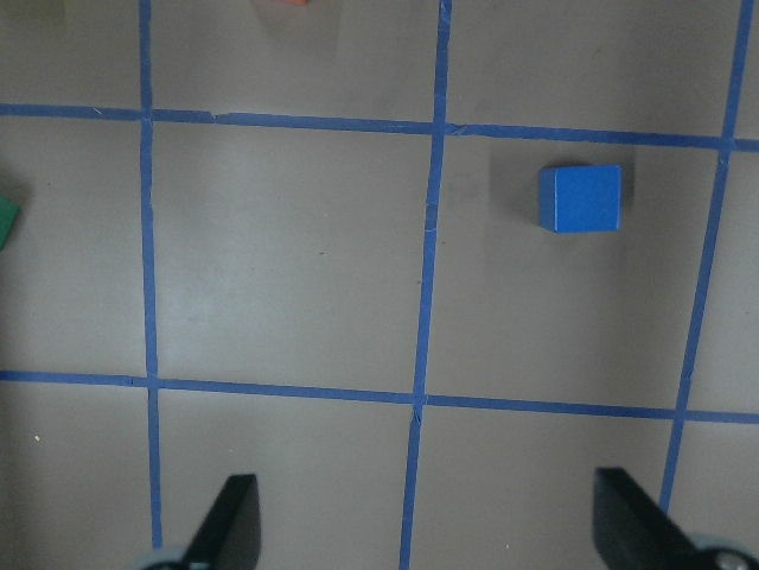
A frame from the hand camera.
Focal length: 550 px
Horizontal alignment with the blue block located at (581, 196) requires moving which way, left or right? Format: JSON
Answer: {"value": "right"}
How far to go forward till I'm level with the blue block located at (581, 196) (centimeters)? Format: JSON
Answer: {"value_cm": 26.4}
